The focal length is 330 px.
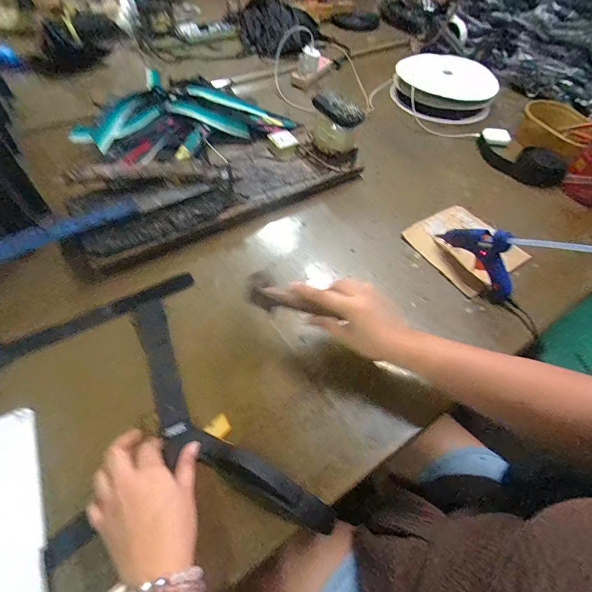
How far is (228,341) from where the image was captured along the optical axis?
463mm

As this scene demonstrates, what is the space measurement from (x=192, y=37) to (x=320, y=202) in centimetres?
84.9

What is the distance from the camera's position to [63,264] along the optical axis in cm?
48.0

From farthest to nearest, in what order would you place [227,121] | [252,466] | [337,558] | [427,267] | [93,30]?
[93,30]
[227,121]
[427,267]
[337,558]
[252,466]

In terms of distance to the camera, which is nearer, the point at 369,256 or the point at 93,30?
the point at 369,256

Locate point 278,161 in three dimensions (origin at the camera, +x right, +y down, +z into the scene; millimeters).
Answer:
(-35, -262, 652)

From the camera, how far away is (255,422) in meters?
0.40

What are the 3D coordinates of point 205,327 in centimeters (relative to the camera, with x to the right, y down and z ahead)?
(-12.8, 4.5, 47.4)

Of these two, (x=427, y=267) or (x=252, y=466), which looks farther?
(x=427, y=267)

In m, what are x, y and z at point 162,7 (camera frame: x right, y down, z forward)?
(-0.383, -0.829, 0.962)

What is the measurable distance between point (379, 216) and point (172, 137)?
0.46m

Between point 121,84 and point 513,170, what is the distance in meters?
1.02

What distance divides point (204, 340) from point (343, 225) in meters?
0.32

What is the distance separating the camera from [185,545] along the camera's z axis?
0.919 feet

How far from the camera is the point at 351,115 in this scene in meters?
0.58

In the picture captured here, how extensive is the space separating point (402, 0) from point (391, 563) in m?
1.55

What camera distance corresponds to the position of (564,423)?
0.32 m

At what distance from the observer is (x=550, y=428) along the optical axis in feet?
1.05

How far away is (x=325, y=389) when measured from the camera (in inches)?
16.67

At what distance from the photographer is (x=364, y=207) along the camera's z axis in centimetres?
63.2

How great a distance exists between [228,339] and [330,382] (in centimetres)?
15.1

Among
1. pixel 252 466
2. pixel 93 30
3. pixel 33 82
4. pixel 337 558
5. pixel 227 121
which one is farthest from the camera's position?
pixel 93 30

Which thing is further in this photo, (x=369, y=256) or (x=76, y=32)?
(x=76, y=32)
